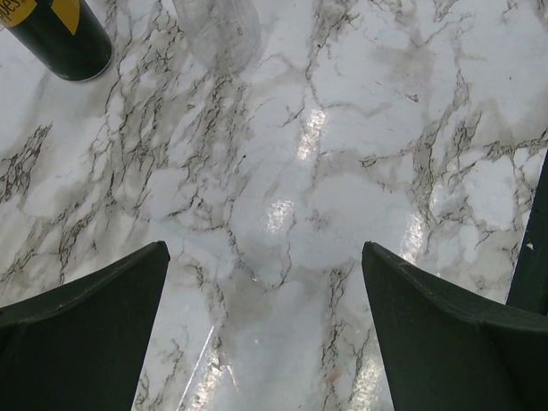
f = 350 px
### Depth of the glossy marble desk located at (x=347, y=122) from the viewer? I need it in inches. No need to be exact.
About 11 in.

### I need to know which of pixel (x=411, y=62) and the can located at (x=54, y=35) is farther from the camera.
Pixel (x=411, y=62).

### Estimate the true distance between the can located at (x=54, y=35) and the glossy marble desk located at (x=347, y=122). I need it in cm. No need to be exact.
About 22 cm.

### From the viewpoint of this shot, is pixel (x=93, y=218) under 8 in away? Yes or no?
No.

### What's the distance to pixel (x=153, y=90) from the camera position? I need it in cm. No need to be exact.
About 30 cm.

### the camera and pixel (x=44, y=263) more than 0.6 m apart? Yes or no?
No.

